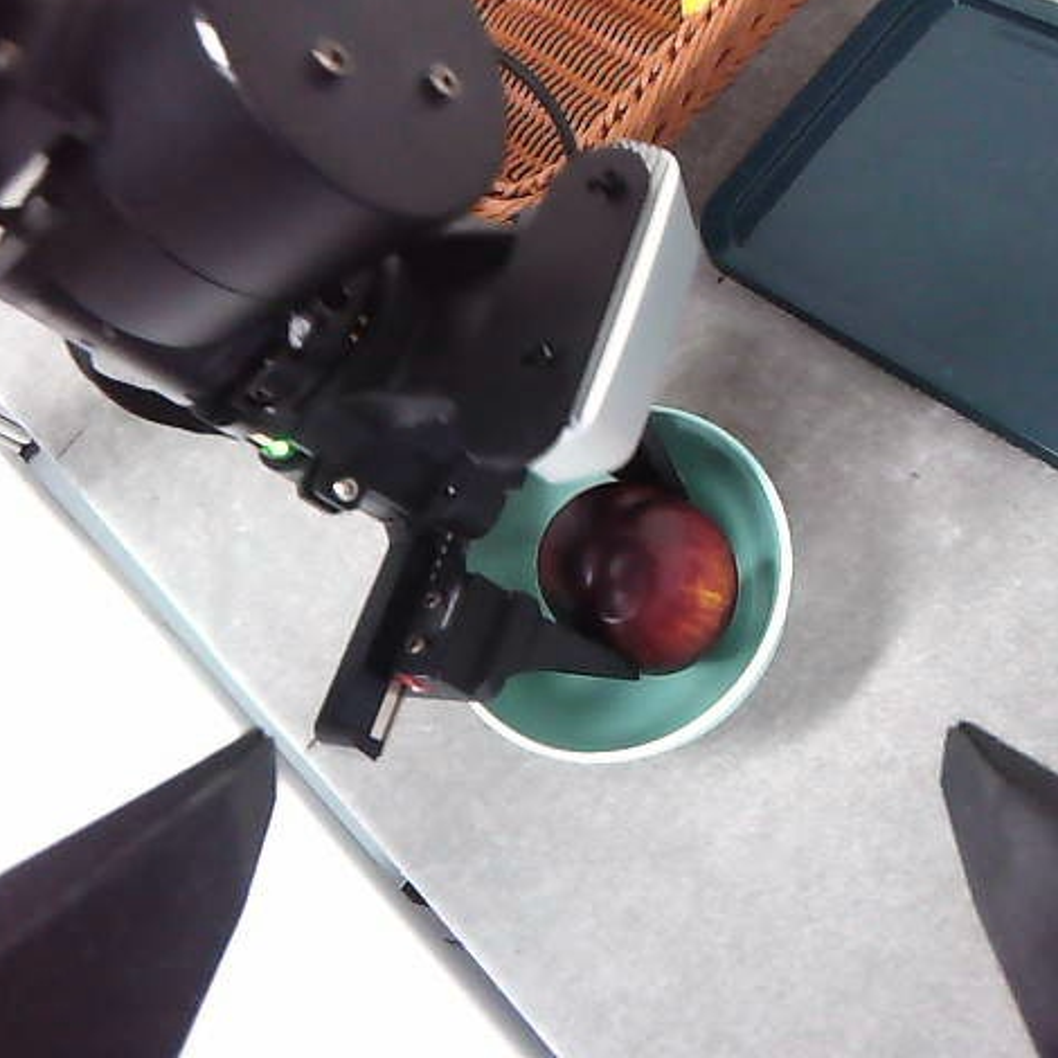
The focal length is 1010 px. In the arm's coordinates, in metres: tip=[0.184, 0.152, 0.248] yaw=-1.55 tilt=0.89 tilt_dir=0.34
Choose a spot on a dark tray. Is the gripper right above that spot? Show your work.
Dark tray: at (1045, 208)
Where the gripper would land: (866, 920)
Error right in the image ≈ 0.092 m
Error up in the image ≈ 0.244 m
Image right, in the arm's axes = (cos(yaw), sin(yaw)) = (cos(-1.55), sin(-1.55)) = (0.021, -1.000)
Image up, in the arm's axes = (-sin(yaw), cos(yaw)) = (1.000, 0.021)
Move = error right * image right + error up * image up = 0.092 * (0.021, -1.000) + 0.244 * (1.000, 0.021) = (0.246, -0.087) m
Target = tip + move = (0.184, 0.152) + (0.246, -0.087) = (0.430, 0.065) m
Length of the move = sqrt(0.246^2 + (-0.087)^2) = 0.261 m
Lined up (within 0.02 m)? 0.261 >= 0.02, so no
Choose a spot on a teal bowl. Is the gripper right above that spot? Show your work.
Teal bowl: at (575, 719)
Where the gripper would land: (866, 920)
Error right in the image ≈ -0.080 m
Error up in the image ≈ 0.058 m
Image right, in the arm's axes = (cos(yaw), sin(yaw)) = (cos(-1.55), sin(-1.55)) = (0.021, -1.000)
Image up, in the arm's axes = (-sin(yaw), cos(yaw)) = (1.000, 0.021)
Move = error right * image right + error up * image up = -0.080 * (0.021, -1.000) + 0.058 * (1.000, 0.021) = (0.056, 0.081) m
Target = tip + move = (0.184, 0.152) + (0.056, 0.081) = (0.240, 0.233) m
Length of the move = sqrt(0.056^2 + 0.081^2) = 0.098 m
Lined up (within 0.02 m)? 0.098 >= 0.02, so no
